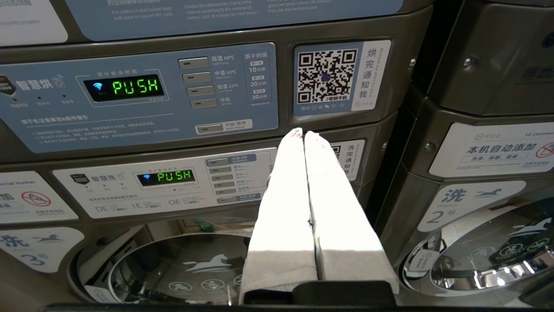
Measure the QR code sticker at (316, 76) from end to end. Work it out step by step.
Physical size ≈ 6.4 cm
Edges: (297, 77), (353, 75)
Size in the image = sqrt((353 - 297)^2 + (77 - 75)^2) = 56 px
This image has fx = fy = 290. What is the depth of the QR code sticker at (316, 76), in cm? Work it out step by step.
Distance from the camera = focal length * physical size / size in the image = 290 * 6.4 / 56 = 33.1 cm
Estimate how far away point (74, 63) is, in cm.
26.2
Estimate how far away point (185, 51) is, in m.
0.265
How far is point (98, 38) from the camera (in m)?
0.249
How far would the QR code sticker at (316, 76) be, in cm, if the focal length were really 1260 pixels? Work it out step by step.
Distance from the camera = focal length * physical size / size in the image = 1260 * 6.4 / 56 = 144.0 cm
